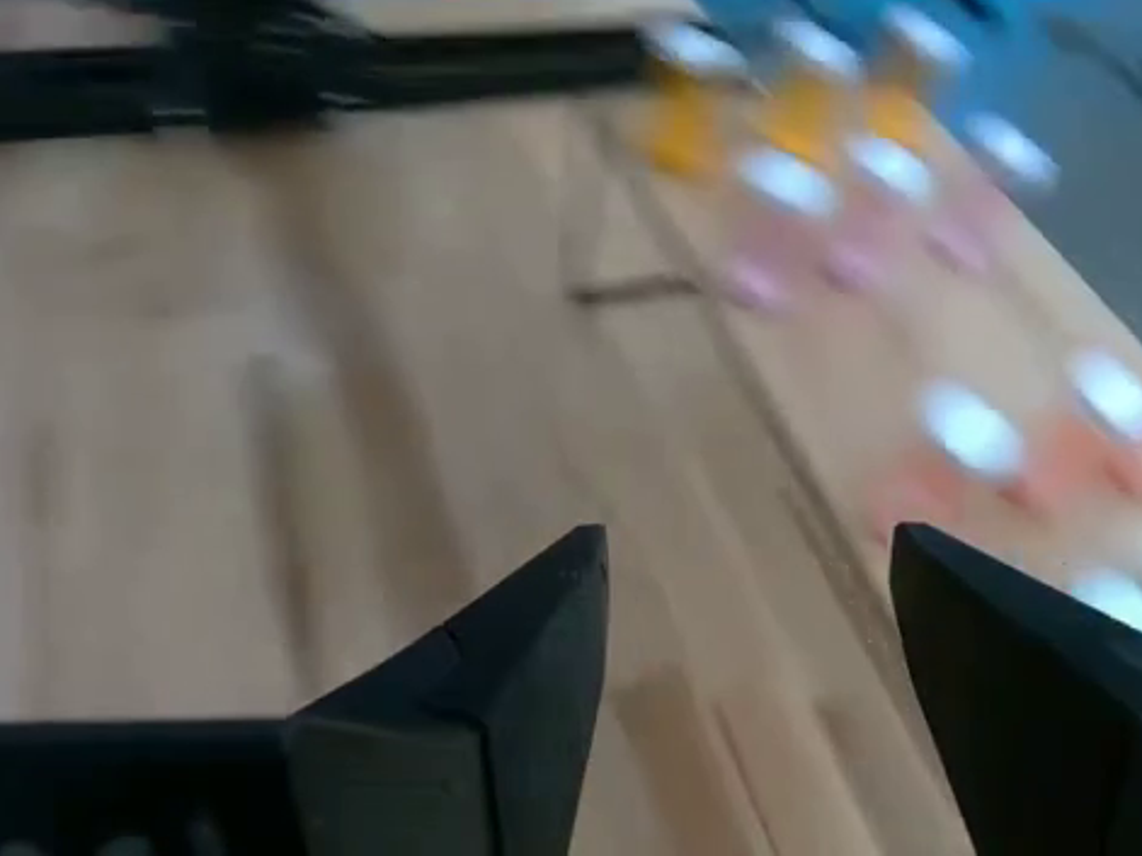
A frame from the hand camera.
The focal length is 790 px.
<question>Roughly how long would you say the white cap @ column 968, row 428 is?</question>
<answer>4.9 cm</answer>
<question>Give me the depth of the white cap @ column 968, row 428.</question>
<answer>32.0 cm</answer>
